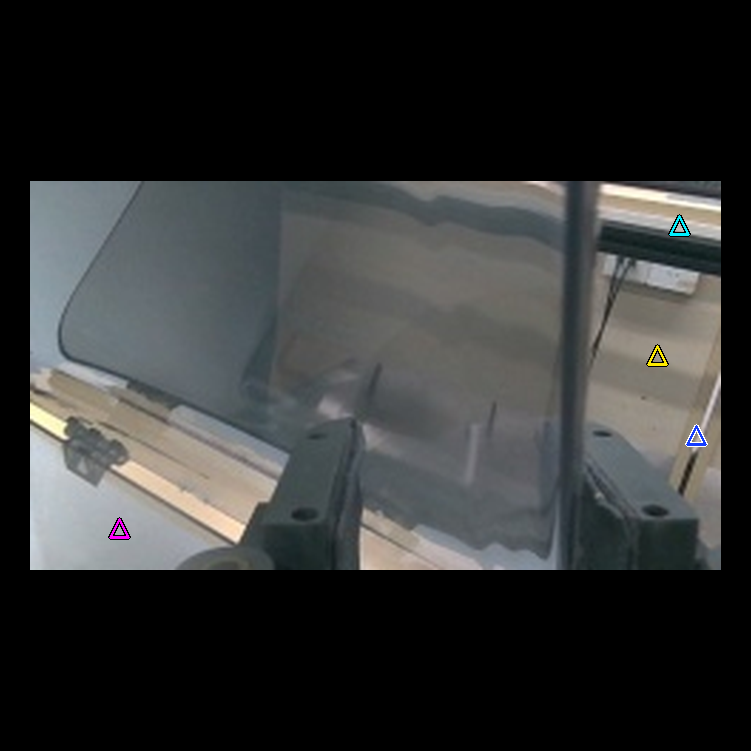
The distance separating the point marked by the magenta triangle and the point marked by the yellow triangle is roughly 119.5 cm.
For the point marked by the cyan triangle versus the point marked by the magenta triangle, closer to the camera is the point marked by the magenta triangle.
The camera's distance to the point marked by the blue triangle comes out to 122.6 cm.
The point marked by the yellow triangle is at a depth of 121.0 cm.
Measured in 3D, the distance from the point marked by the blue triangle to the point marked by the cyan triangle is 53.6 cm.
